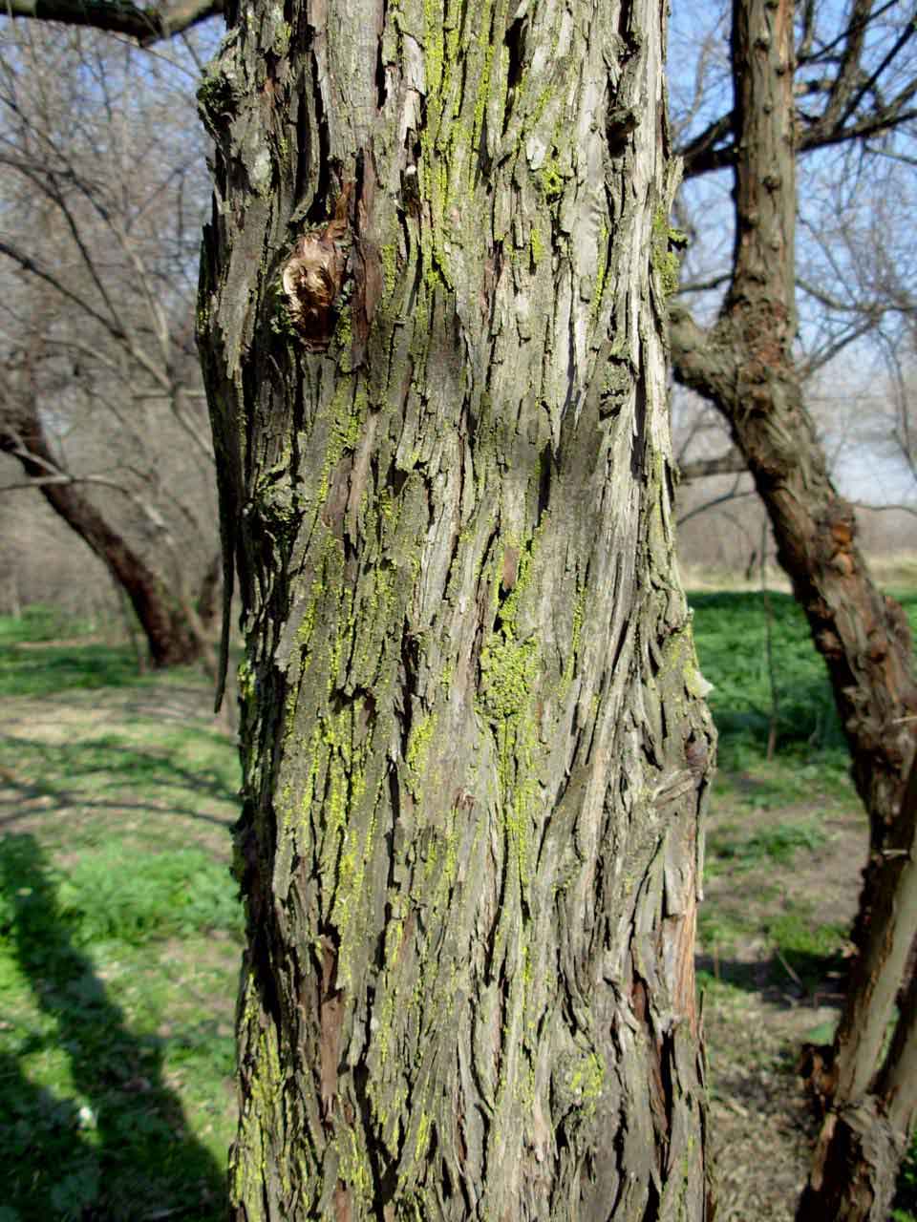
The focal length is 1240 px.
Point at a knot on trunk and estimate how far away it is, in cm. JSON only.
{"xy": [317, 278], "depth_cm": 51.5}
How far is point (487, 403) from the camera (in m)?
0.521
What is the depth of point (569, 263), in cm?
52.2
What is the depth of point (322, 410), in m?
0.526
